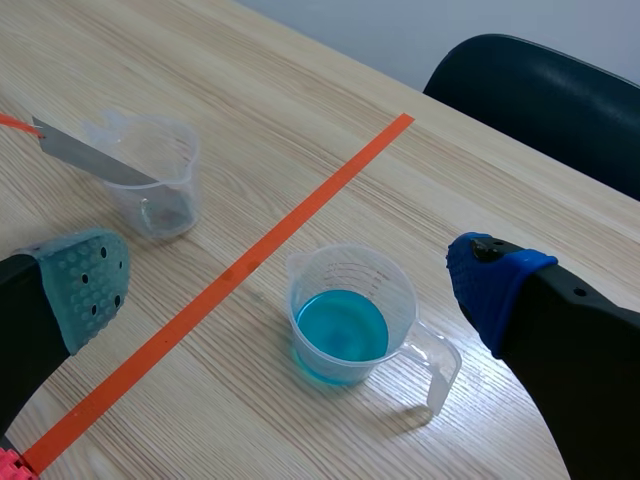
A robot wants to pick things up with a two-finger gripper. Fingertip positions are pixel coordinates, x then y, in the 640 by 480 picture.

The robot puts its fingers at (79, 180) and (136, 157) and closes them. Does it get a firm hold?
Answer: No

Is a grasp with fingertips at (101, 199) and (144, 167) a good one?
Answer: Yes

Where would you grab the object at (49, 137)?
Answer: [[109, 220], [163, 164]]

